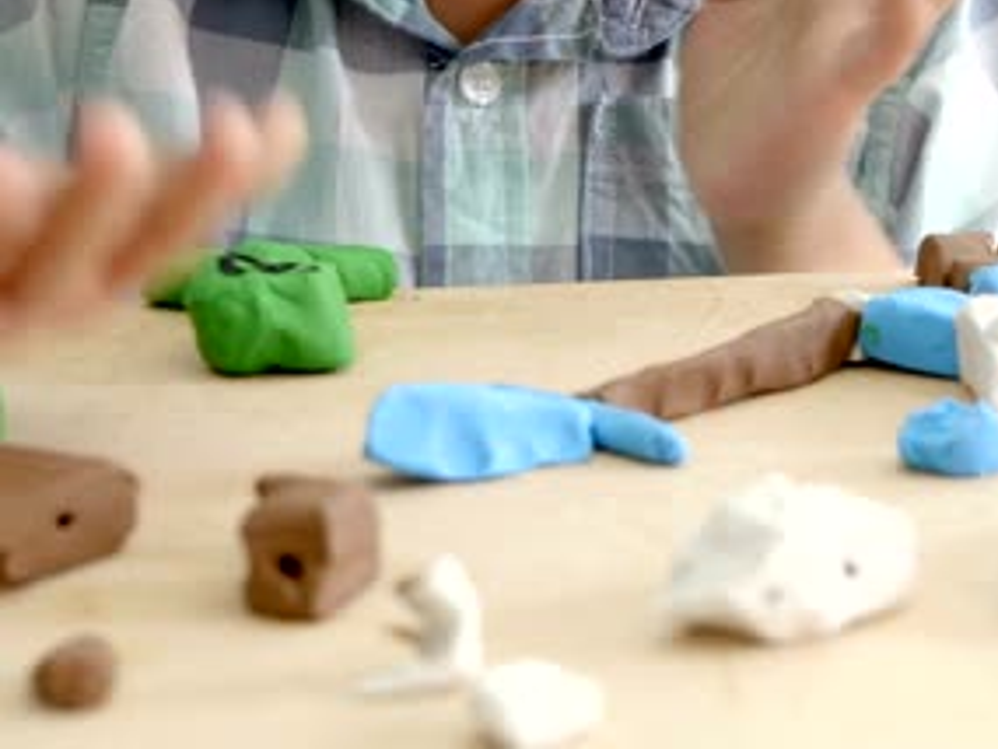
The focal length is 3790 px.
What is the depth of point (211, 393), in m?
0.916
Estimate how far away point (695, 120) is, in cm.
121.5
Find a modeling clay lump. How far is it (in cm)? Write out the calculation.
Pixel: (506, 432)
Edges: (369, 428), (681, 439)
Size in pixels = √((681 - 369)² + (439 - 428)²) = 312 px
True size ≈ 7.1 cm
Depth = focal length · true size / size in pixels = 3790 · 7.1 / 312 = 86.2 cm
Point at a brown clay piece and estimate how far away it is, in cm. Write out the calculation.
Pixel: (744, 365)
Edges: (593, 397), (856, 327)
Size in pixels = √((856 - 593)² + (397 - 327)²) = 272 px
True size ≈ 6.6 cm
Depth = focal length · true size / size in pixels = 3790 · 6.6 / 272 = 92.0 cm
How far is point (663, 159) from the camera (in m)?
1.246
